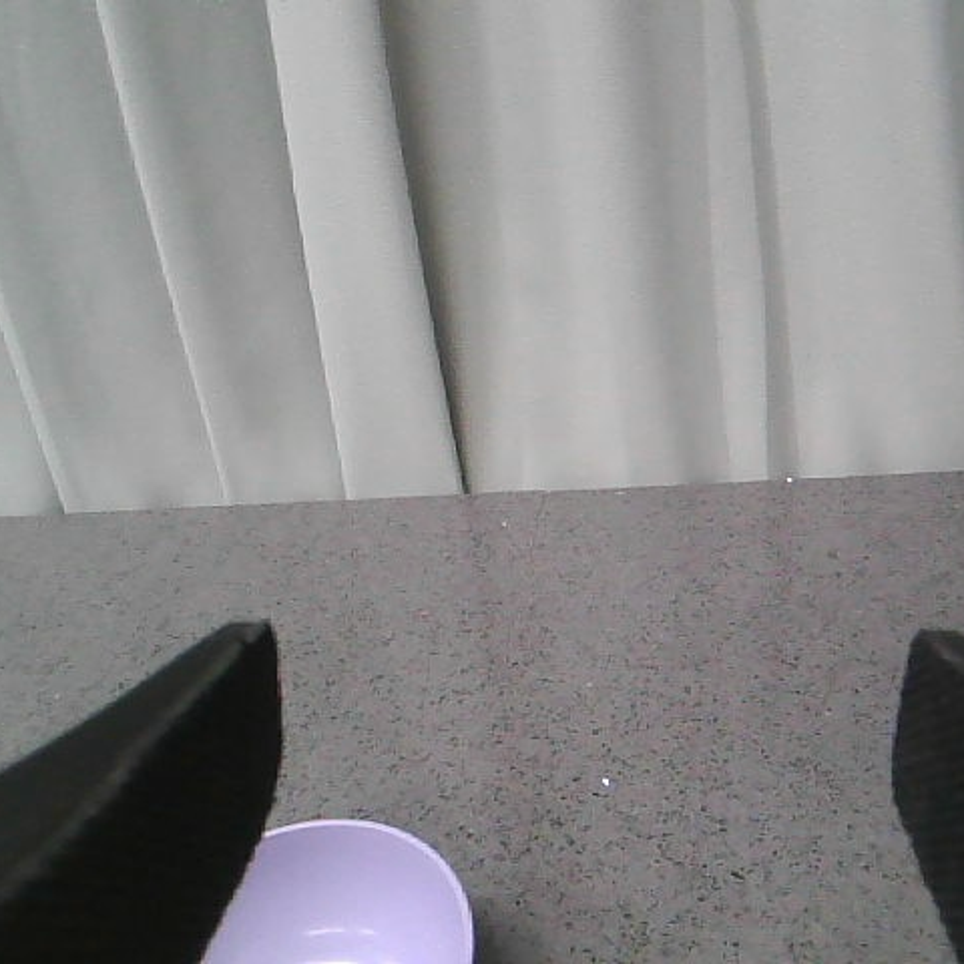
wrist cam up-down from the tool axis to the bowl @ 346,892	236 mm down.
the bowl @ 346,892 L/R of the gripper	Left.
the bowl @ 346,892 depth from viewpoint	399 mm.
